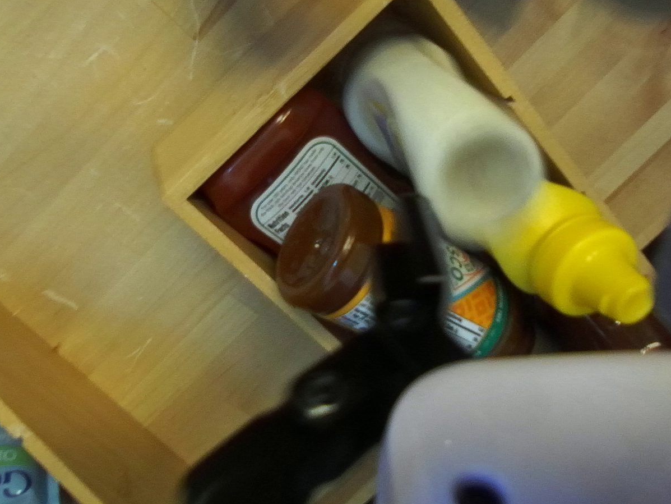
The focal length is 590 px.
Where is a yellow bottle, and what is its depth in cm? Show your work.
Location: (563, 251)
Edge pixels: (545, 300), (614, 224)
Size in the image = √((614 - 545)² + (300 - 224)²) = 103 px
True size ≈ 3.9 cm
Depth = focal length · true size / size in the image = 590 · 3.9 / 103 = 22.3 cm
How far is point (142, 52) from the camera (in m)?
0.279
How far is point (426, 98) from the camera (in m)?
0.208
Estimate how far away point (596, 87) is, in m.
0.376
